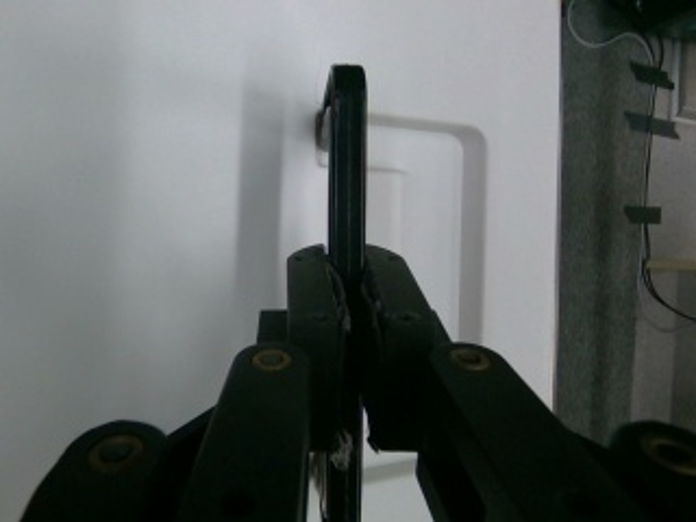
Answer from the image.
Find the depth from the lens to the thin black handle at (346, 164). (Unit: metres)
0.101 metres.
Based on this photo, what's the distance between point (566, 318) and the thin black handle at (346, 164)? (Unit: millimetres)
1284 millimetres.
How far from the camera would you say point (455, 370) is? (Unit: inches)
2.9 inches.
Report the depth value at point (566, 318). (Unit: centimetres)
124.9 centimetres.
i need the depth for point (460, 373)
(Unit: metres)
0.073 metres.
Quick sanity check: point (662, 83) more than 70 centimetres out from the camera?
Yes.
